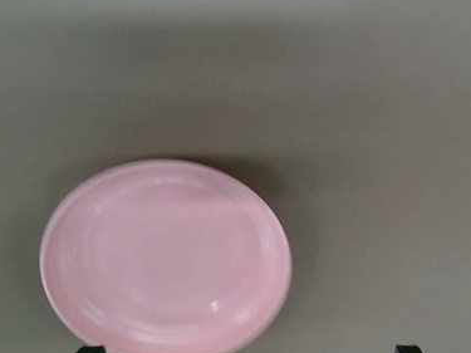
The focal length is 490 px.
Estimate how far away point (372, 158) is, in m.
0.403
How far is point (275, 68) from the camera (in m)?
0.362
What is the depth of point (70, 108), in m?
0.355
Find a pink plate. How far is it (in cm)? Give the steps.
Location: (166, 258)
Edges: (40, 263), (290, 263)
Span in pixels = 290 - 40 = 250 px
Real span: about 19.6 cm
Depth = focal length * real span / span in pixels = 490 * 19.6 / 250 = 38.4 cm
